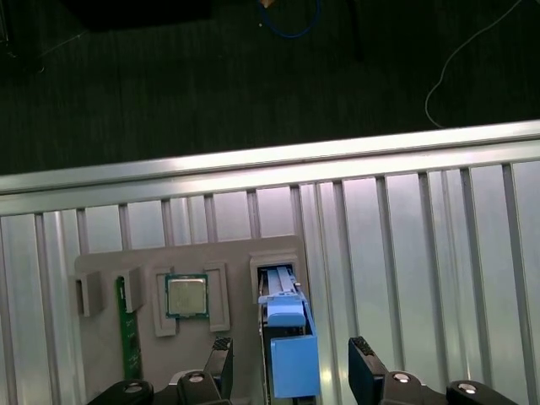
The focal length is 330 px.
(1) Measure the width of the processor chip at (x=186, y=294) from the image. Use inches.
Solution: The processor chip at (x=186, y=294): about 1.4 inches.
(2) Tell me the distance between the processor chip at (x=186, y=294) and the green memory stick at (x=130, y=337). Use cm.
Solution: roughly 5.9 centimeters
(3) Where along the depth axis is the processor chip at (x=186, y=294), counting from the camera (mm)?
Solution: Close to 283 millimeters.
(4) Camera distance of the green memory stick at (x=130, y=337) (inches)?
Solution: I'd say 11.0 inches.
